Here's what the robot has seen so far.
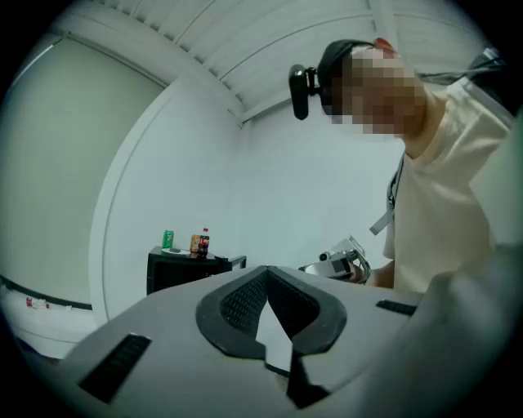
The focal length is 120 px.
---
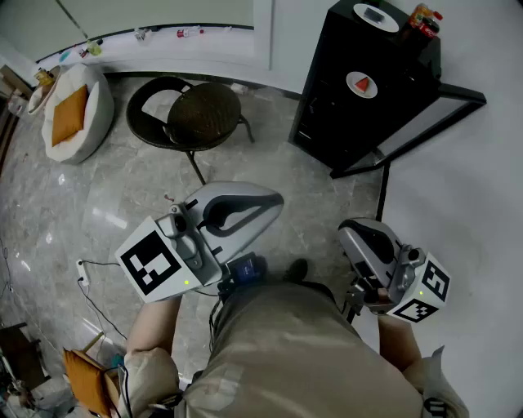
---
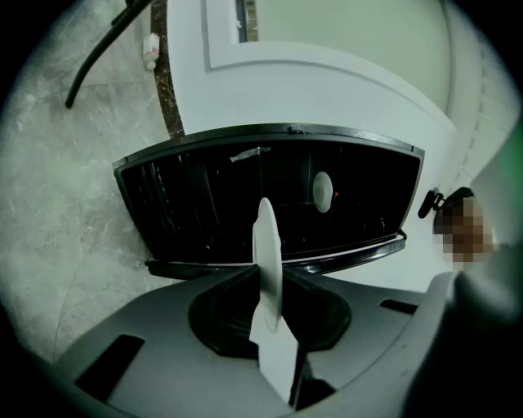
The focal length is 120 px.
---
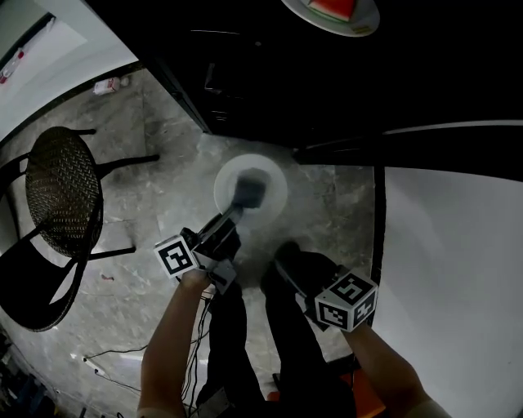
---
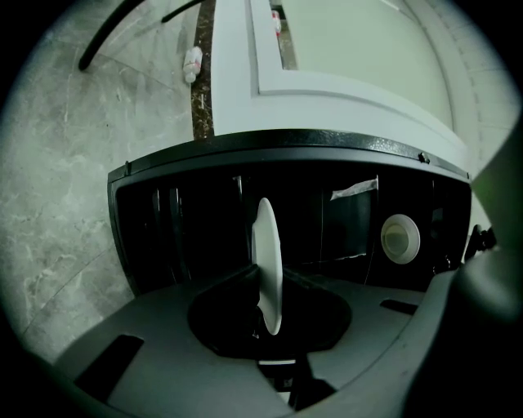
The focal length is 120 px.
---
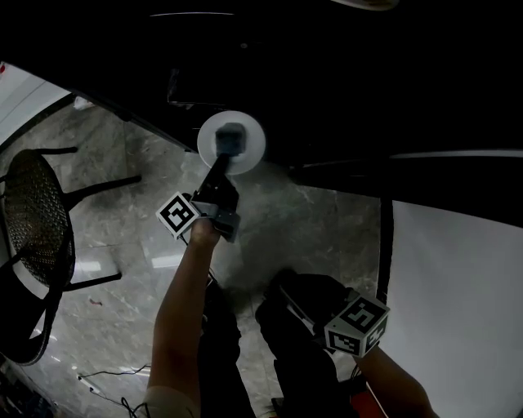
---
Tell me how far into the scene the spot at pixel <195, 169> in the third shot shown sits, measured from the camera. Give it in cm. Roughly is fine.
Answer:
39
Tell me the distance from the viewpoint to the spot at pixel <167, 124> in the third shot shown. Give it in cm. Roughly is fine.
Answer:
45
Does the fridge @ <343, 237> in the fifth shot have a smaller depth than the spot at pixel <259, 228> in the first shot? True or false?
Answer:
True
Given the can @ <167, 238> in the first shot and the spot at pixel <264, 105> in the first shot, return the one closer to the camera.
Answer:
can @ <167, 238> in the first shot
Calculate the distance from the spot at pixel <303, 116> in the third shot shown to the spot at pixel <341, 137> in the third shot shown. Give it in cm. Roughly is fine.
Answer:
35
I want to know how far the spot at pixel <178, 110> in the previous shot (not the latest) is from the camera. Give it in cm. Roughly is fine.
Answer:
31
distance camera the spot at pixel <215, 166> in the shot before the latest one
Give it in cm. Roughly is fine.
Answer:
11
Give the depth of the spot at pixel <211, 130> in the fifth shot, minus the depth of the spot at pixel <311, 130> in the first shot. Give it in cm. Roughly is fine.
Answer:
-60
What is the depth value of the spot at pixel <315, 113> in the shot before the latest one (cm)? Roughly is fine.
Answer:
38
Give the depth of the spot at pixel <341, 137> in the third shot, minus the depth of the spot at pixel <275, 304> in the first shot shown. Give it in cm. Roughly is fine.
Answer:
13
